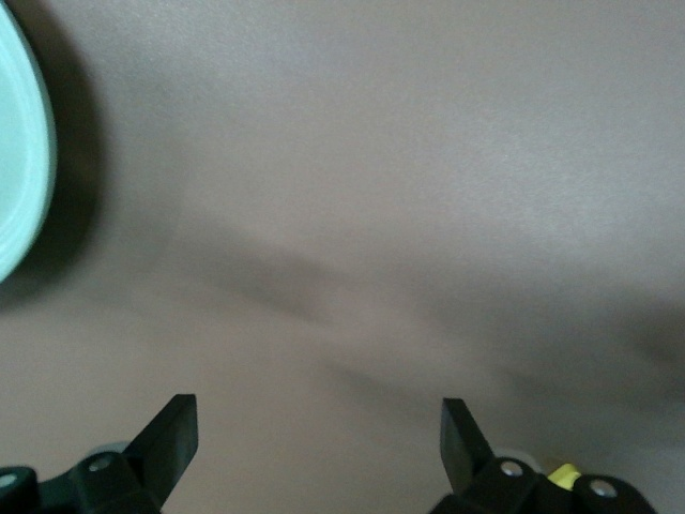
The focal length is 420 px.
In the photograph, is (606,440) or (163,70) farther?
(606,440)

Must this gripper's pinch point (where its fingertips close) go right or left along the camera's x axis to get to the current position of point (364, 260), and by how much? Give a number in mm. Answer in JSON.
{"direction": "right", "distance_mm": 20}

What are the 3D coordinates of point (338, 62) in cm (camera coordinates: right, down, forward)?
(-0.3, -9.6, 20.0)

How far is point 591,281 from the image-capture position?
0.233 m

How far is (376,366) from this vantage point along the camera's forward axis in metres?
0.246

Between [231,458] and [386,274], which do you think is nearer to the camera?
[386,274]

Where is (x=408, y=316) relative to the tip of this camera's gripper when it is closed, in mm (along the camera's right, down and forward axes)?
(46, -31, 73)

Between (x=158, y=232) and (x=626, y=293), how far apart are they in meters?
0.264

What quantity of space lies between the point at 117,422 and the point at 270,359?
0.351 ft

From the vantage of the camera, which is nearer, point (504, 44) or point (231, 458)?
point (504, 44)

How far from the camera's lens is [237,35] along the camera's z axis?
19.6cm

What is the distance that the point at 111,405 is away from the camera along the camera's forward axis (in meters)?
0.252

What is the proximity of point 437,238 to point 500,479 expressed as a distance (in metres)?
0.141

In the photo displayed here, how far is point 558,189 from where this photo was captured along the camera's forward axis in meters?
0.218

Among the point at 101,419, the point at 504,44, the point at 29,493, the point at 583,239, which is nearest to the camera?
the point at 29,493

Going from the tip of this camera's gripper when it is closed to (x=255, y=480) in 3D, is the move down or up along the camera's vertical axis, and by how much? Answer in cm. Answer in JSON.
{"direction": "down", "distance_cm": 8.0}

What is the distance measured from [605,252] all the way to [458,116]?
0.112 m

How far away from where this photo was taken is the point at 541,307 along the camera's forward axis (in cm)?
23.7

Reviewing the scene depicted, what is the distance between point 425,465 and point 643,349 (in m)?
0.151

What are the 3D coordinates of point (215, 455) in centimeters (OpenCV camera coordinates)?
(-8.3, 12.4, 26.3)

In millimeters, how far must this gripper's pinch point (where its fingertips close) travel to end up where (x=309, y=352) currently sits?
80

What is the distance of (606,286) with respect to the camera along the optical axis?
0.234 metres

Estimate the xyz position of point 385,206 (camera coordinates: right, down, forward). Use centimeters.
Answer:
(2.1, -2.9, 22.0)

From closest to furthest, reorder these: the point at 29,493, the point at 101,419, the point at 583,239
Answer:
the point at 29,493 < the point at 583,239 < the point at 101,419

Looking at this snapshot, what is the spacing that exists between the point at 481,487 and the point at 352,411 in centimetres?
16.5

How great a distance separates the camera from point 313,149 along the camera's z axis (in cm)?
21.1

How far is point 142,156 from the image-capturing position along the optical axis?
211 mm
